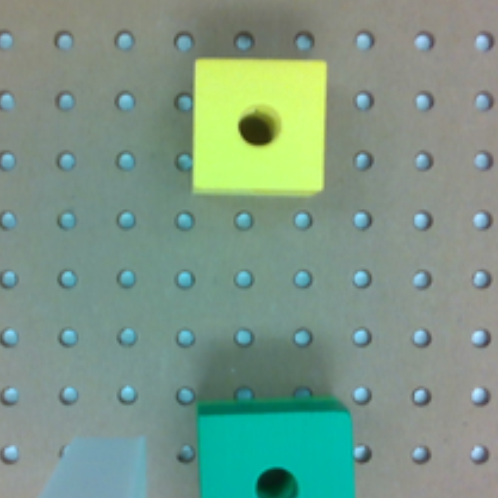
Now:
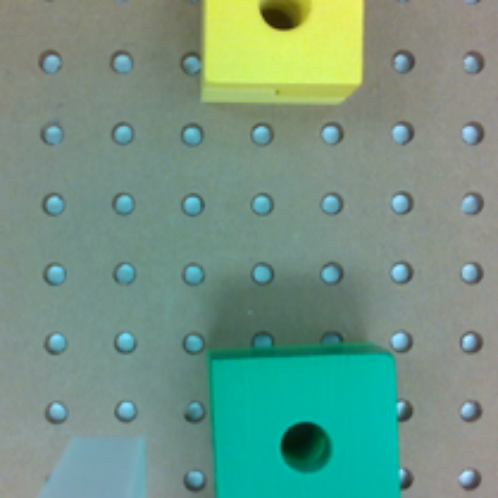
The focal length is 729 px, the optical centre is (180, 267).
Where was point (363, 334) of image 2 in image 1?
[329, 389]
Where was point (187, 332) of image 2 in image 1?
[179, 386]
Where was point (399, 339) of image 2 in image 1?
[360, 393]
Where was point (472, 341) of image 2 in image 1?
[423, 396]
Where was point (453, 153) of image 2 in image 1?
[406, 237]
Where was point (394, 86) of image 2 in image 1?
[355, 181]
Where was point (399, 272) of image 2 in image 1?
[360, 337]
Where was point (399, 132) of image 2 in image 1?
[359, 219]
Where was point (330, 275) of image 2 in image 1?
[301, 339]
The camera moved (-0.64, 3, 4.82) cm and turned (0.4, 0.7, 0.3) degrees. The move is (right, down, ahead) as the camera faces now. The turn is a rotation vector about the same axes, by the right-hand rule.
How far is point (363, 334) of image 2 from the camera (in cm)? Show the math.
Same point in image 1: (329, 389)
Lens distortion: small
Corrected for the turn = (329, 389) rotated by (-0.4, -0.7, -0.3) degrees = (321, 393)
Shift in y = 393 - 334 = 59 px
Pixels from centre = 393 - 267 = 126 px
Depth = (focal length × move down - pixels from centre × move ahead) / shift = (729 × 3 - 126 × 4.82) / 59 = (2187 - 607.32) / 59 = 1579.68 / 59 = 26.8 cm
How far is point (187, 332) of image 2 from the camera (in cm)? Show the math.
Same point in image 1: (179, 386)
Lens distortion: small
Corrected for the turn = (179, 386) rotated by (-0.4, -0.7, -0.3) degrees = (171, 391)
Shift in y = 391 - 332 = 59 px
Pixels from centre = 391 - 267 = 124 px
Depth = (focal length × move down - pixels from centre × move ahead) / shift = (729 × 3 - 124 × 4.82) / 59 = (2187 - 597.68) / 59 = 1589.32 / 59 = 26.9 cm
